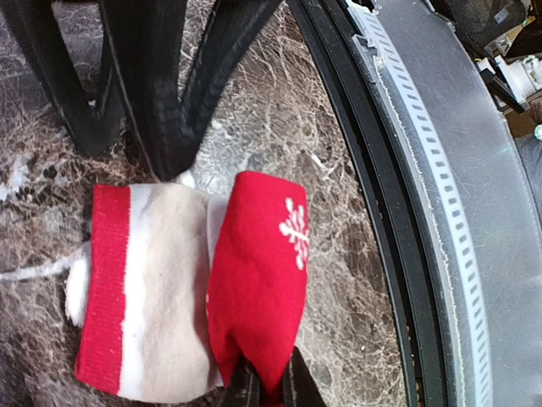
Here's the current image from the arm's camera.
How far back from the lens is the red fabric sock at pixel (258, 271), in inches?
3.3 inches.
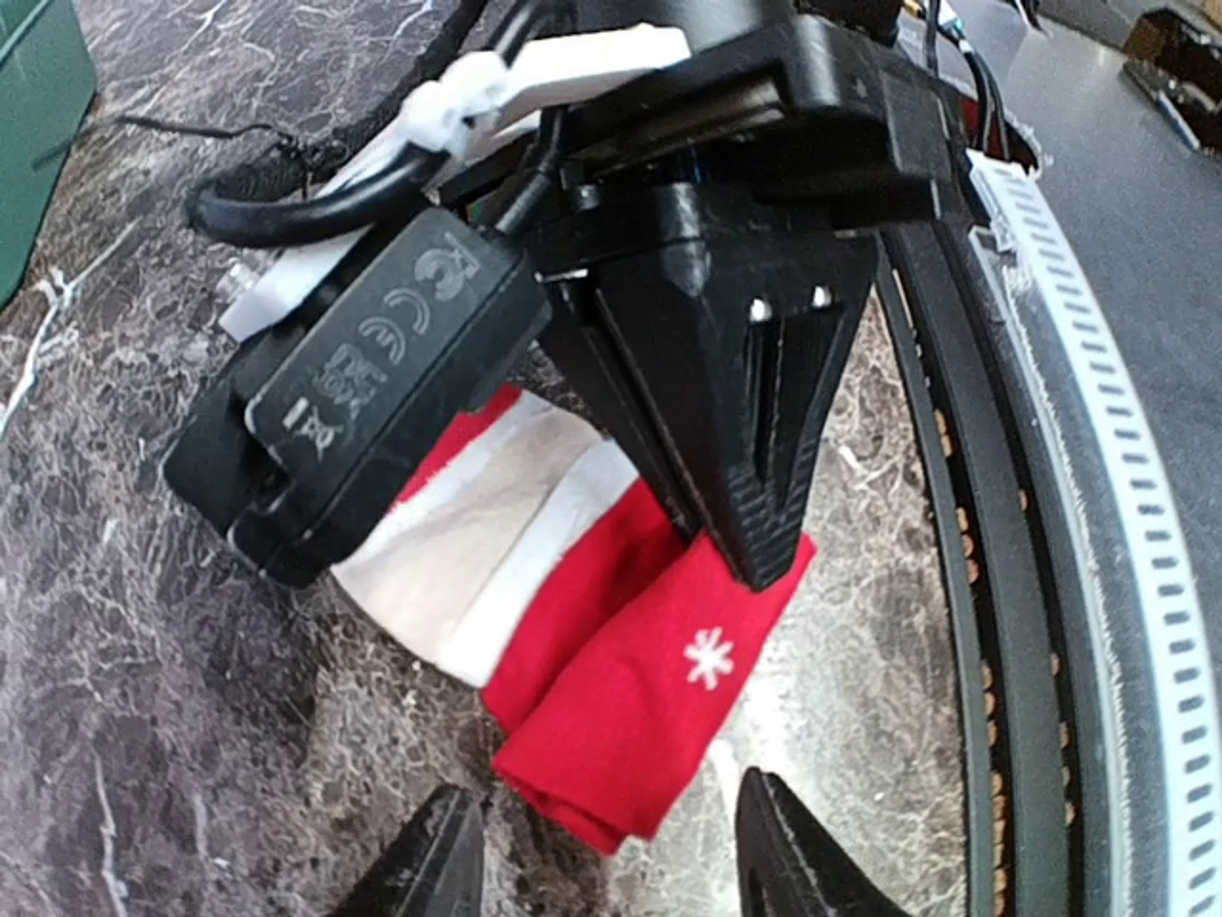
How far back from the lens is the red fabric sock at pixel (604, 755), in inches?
4.8 inches.
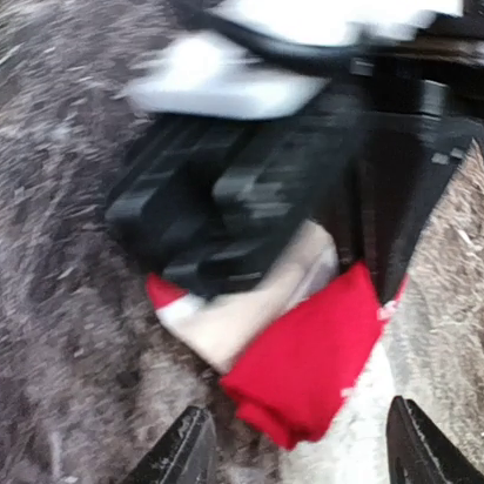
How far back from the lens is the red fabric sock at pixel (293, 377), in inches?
4.7 inches.
